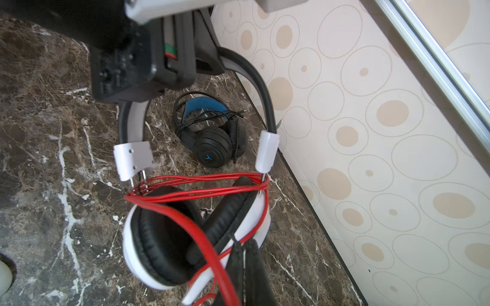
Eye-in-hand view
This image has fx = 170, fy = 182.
Q1. How far apart sideways are the gripper tips and the black headphones at (217, 143), and in what direction?
A1. left by 5.9 cm

Q2. how far ahead of the gripper tips is the black headphones at (217, 143) along its axis
A2. about 29.5 cm

